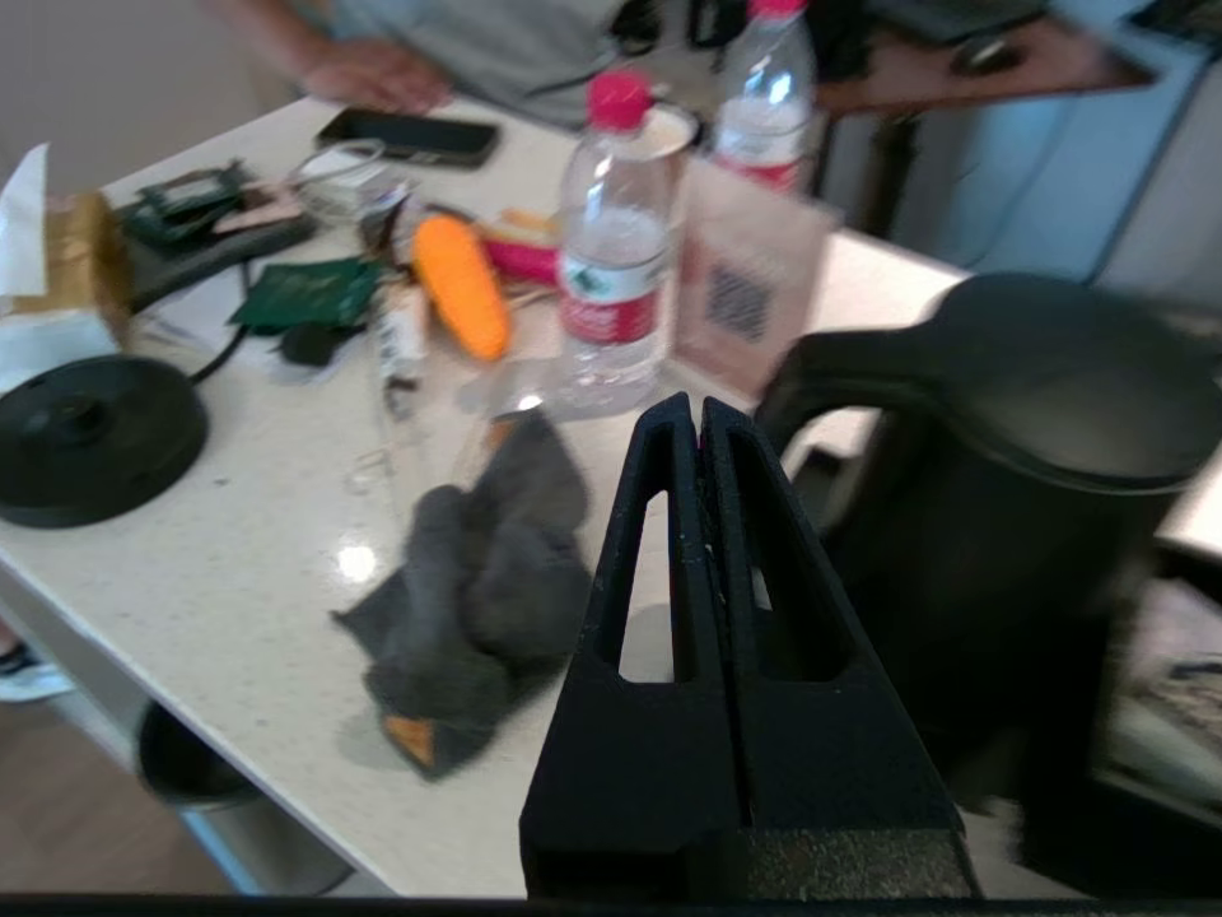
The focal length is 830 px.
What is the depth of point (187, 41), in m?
1.728
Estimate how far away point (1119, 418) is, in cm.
29.8
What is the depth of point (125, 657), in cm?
42.2
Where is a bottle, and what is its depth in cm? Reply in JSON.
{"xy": [615, 186], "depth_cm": 44.7}
